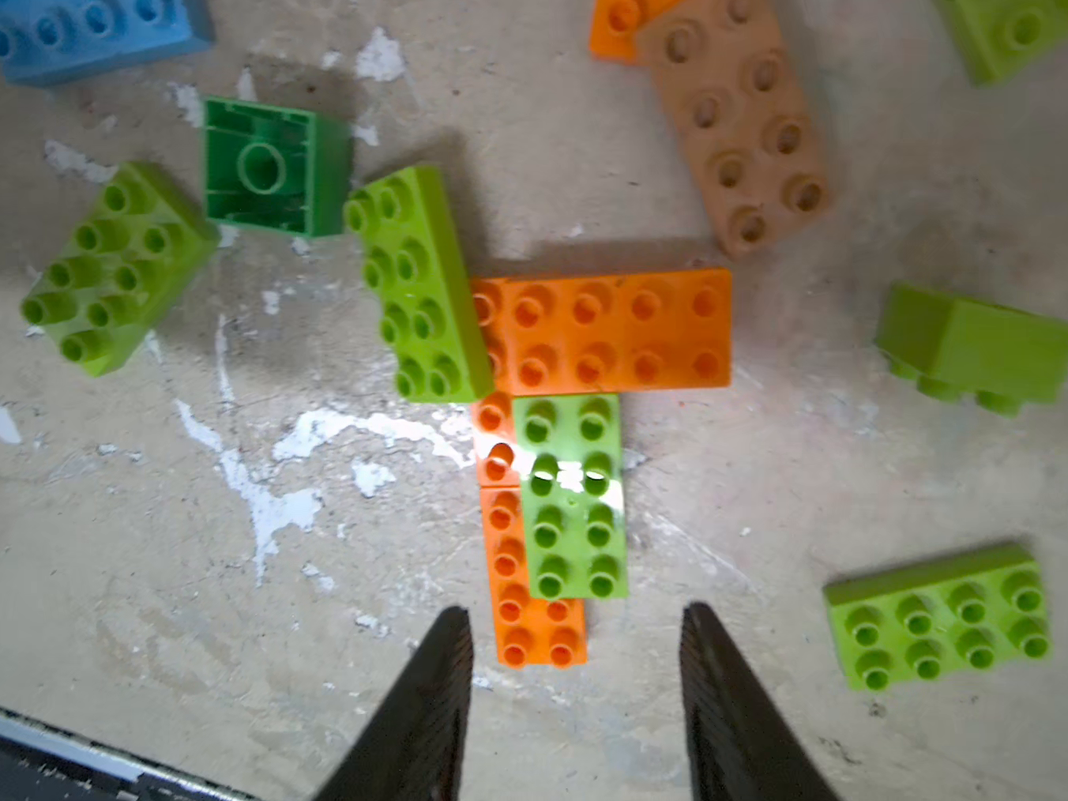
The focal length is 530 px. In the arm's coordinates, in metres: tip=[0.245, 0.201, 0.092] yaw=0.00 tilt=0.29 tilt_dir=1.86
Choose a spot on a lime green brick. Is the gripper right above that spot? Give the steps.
Lime green brick: pixel (930, 619)
Where the gripper would land: (592, 475)
Error right in the picture ≈ 0.106 m
Error up in the picture ≈ -0.045 m
Picture right, in the arm's axes = (cos(yaw), sin(yaw)) = (cos(0.00), sin(0.00)) = (1.000, 0.000)
Picture up, in the arm's axes = (-sin(yaw), cos(yaw)) = (0.000, 1.000)
Move = error right × picture right + error up × picture up = 0.106 × (1.000, 0.000) + (-0.045) × (0.000, 1.000) = (0.106, -0.045) m
Goal = tip + move = (0.245, 0.201) + (0.106, -0.045) = (0.351, 0.156) m
Distance to move = √(0.106² + (-0.045)²) = 0.115 m
Lined up (within 0.02 m)? 0.115 ≥ 0.02, so no
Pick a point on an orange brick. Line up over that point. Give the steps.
Orange brick: pixel (598, 332)
Where the gripper would land: (592, 475)
Error right in the picture ≈ 0.001 m
Error up in the picture ≈ 0.039 m
Picture right, in the arm's axes = (cos(yaw), sin(yaw)) = (cos(0.00), sin(0.00)) = (1.000, 0.000)
Picture up, in the arm's axes = (-sin(yaw), cos(yaw)) = (0.000, 1.000)
Move = error right × picture right + error up × picture up = 0.001 × (1.000, 0.000) + 0.039 × (0.000, 1.000) = (0.001, 0.039) m
Goal = tip + move = (0.245, 0.201) + (0.001, 0.039) = (0.246, 0.240) m
Distance to move = √(0.001² + 0.039²) = 0.039 m
Lined up before the move (within 0.02 m)? 0.039 ≥ 0.02, so no
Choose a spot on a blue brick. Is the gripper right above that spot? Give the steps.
Blue brick: pixel (92, 1)
Where the gripper would land: (592, 475)
Error right in the picture ≈ -0.142 m
Error up in the picture ≈ 0.123 m
Picture right, in the arm's axes = (cos(yaw), sin(yaw)) = (cos(0.00), sin(0.00)) = (1.000, 0.000)
Picture up, in the arm's axes = (-sin(yaw), cos(yaw)) = (0.000, 1.000)
Move = error right × picture right + error up × picture up = -0.142 × (1.000, 0.000) + 0.123 × (0.000, 1.000) = (-0.142, 0.123) m
Goal = tip + move = (0.245, 0.201) + (-0.142, 0.123) = (0.103, 0.324) m
Distance to move = √((-0.142)² + 0.123²) = 0.188 m
Lined up (within 0.02 m)? 0.188 ≥ 0.02, so no
